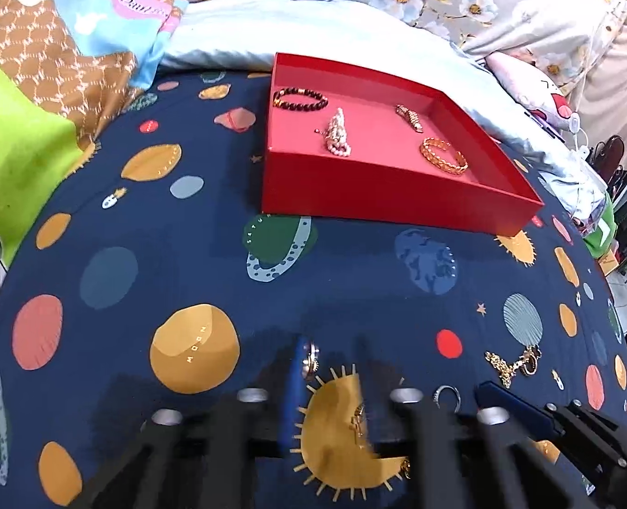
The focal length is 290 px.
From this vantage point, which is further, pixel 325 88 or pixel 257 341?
pixel 325 88

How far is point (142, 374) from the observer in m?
0.11

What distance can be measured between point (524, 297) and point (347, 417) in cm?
18.3

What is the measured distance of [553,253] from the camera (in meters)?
0.25

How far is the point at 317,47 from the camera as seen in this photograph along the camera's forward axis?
0.36 m

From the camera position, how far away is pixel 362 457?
109mm

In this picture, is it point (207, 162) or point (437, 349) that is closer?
point (437, 349)

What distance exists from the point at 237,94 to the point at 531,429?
0.40m

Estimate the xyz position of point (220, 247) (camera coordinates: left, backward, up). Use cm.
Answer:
(5.5, -16.2, 0.5)

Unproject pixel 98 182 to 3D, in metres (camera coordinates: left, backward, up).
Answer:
(0.171, -0.174, 0.059)

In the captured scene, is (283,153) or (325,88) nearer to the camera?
(283,153)

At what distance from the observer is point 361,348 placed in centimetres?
14.3

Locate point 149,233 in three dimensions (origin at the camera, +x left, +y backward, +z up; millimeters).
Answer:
(103, -157, 14)

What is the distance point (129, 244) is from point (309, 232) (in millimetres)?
116

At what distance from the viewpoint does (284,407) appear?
0.245 feet

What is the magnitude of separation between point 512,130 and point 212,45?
0.54m

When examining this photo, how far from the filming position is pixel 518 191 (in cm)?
22.2

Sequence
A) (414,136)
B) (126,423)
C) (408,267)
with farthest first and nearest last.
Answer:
(414,136)
(408,267)
(126,423)

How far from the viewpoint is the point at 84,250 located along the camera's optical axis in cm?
13.9

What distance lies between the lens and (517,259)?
0.22 m

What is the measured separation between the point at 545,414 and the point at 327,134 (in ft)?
0.92

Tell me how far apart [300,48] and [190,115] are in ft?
0.71

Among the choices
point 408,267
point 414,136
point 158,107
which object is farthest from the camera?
point 414,136
